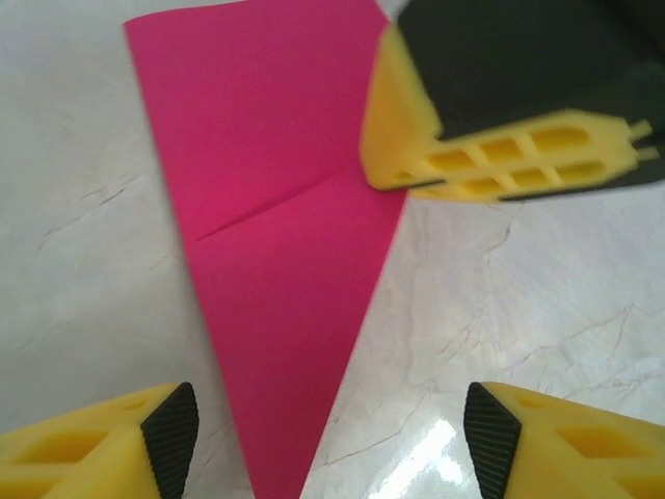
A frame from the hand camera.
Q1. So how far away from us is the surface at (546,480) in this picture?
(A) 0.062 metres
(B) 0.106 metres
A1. (A) 0.062 metres

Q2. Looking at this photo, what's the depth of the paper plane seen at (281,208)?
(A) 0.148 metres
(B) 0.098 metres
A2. (A) 0.148 metres

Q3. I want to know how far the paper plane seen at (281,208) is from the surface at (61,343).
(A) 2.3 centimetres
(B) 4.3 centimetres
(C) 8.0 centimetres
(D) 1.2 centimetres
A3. (C) 8.0 centimetres

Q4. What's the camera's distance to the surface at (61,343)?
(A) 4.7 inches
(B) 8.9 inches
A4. (A) 4.7 inches

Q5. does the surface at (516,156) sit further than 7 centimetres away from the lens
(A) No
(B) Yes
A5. (B) Yes

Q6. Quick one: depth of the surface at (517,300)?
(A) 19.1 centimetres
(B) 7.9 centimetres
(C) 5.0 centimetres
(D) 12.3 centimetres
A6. (A) 19.1 centimetres

